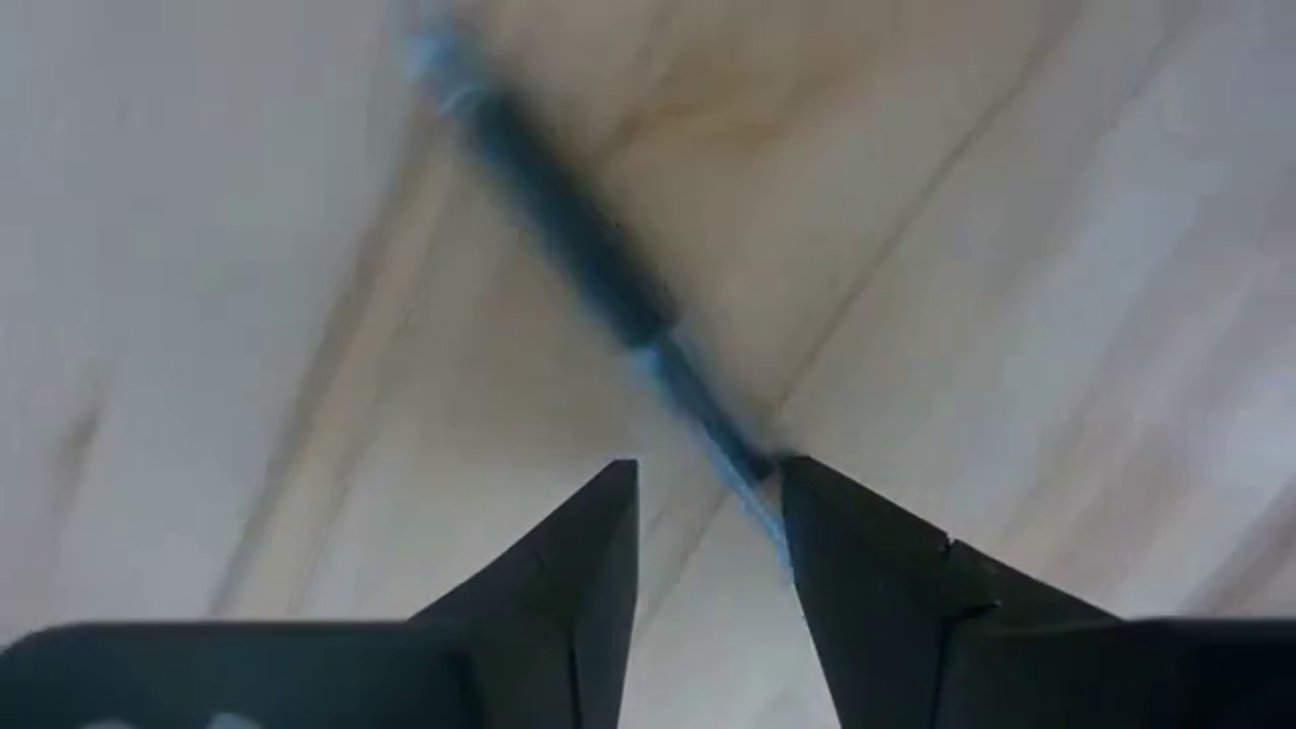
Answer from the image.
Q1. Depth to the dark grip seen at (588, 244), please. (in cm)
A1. Around 10.1 cm.

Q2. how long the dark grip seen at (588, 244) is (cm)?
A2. Around 4.5 cm.

